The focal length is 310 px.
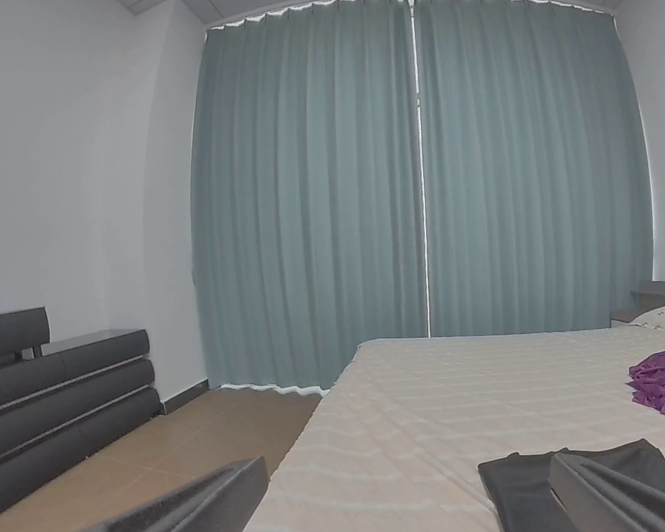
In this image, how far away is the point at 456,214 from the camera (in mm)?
1832

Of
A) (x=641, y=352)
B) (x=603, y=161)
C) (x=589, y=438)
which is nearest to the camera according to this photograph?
(x=589, y=438)

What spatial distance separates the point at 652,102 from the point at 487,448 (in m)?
2.600

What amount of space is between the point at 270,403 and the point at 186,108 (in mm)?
2182

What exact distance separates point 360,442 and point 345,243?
151.2 cm

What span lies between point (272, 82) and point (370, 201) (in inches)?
46.45

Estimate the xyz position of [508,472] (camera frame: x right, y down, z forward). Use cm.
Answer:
(26.9, 32.9, 36.8)

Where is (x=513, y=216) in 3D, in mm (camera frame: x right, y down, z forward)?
(1125, -347, 1740)

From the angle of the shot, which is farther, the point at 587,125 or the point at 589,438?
the point at 587,125

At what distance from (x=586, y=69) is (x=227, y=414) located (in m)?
3.407

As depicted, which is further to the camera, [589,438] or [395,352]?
[395,352]

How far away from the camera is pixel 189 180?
2.260m

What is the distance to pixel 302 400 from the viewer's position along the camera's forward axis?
1923 millimetres

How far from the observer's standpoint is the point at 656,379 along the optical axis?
0.472 m

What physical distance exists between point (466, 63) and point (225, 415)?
9.072 feet

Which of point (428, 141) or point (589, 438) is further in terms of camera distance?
point (428, 141)

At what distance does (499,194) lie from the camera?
5.787ft

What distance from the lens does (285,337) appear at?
2.091m

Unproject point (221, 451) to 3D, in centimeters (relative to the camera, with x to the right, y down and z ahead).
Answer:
(-55.9, 84.1, 129.4)

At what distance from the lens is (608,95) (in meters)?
1.551

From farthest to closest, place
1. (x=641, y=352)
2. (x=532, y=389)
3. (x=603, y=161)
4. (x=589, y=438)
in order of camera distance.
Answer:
(x=603, y=161) > (x=641, y=352) > (x=532, y=389) > (x=589, y=438)

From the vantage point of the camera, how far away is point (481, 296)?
177.5 cm

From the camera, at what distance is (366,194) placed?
6.462 feet
